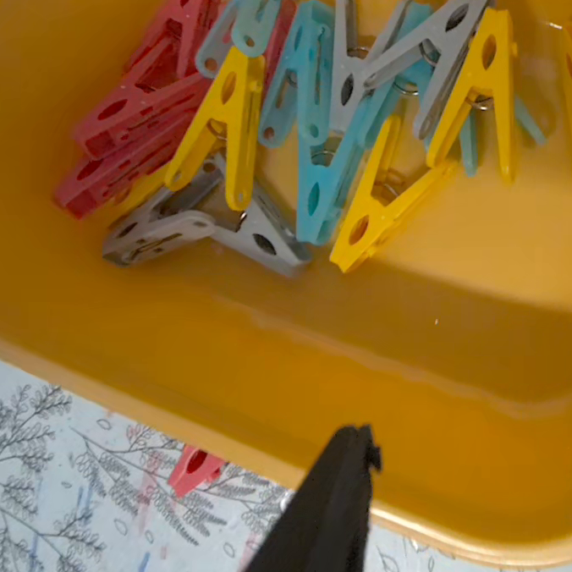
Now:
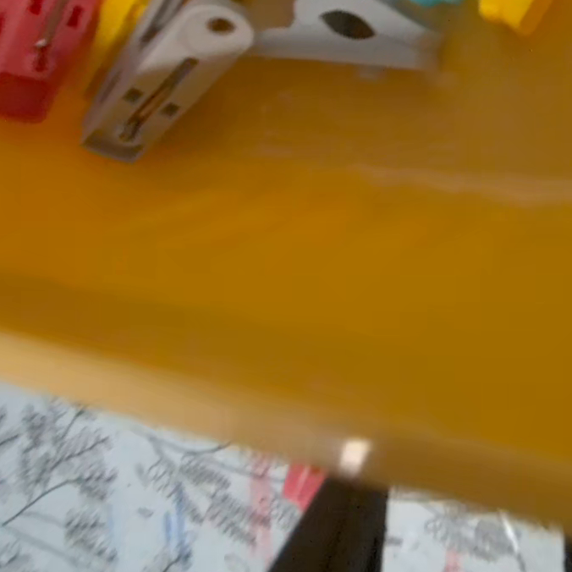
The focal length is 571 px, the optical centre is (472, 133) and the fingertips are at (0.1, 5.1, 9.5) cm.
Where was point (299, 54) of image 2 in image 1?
[235, 247]
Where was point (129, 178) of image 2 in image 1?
[123, 278]
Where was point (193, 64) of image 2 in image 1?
[179, 235]
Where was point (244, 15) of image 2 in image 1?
[213, 221]
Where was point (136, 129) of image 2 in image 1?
[135, 255]
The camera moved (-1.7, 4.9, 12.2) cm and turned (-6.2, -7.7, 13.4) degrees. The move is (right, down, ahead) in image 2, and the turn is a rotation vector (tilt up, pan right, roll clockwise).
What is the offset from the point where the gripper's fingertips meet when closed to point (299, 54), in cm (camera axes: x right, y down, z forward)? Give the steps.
In image 1: (235, 247)
Lens distortion: small, but non-square pixels can throw off triangulation
Depth: about 11.4 cm
Right of the camera = (x - centre x) * depth / focal length = (299 - 472) * 11.4 / 571 = -3.5 cm
Down from the camera = (y - centre y) * depth / focal length = (54 - 133) * 11.4 / 571 = -1.6 cm
Offset = (right, down, depth) - fingertips = (-3.5, -1.6, 11.4) - (0.1, 5.1, 9.5) = (-3.6, -6.7, 1.9) cm
Between the fingers? no
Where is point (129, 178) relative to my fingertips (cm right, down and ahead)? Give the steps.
In image 1: (123, 278)
Lens distortion: small
With the camera's turn undone = (123, 278) rotated by (6.2, 7.7, -13.4) degrees = (259, 268)
Parallax in x = 259 - 129 = 130 px
Pixels from centre = 259 - 472 = -213 px
Depth = (focal length * move right - pixels from centre * move ahead) / parallax = (571 * (-1.7) - (-213) * 12.2) / 130 = (-970.7 - (-2598.6)) / 130 = 1627.9 / 130 = 12.5 cm
Right of the camera = (x - centre x) * depth / focal length = (129 - 472) * 12.5 / 571 = -7.5 cm
Down from the camera = (y - centre y) * depth / focal length = (178 - 133) * 12.5 / 571 = 1.0 cm
Offset = (right, down, depth) - fingertips = (-7.5, 1.0, 12.5) - (0.1, 5.1, 9.5) = (-7.6, -4.1, 3.0) cm
Between the fingers? no
